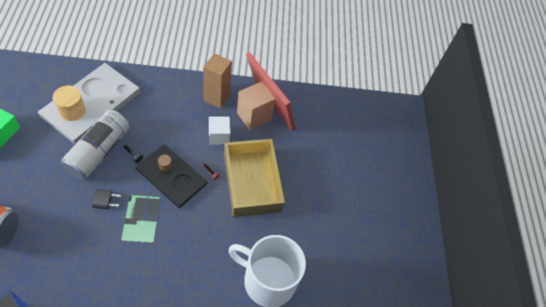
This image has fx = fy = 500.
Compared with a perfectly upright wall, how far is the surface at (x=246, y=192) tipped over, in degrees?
90 deg.

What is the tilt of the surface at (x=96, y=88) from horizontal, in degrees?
0 deg.

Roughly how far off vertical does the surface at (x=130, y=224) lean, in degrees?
90 deg.

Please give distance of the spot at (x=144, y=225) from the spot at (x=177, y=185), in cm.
9 centimetres.

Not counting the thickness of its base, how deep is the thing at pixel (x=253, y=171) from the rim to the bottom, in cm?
3 centimetres.

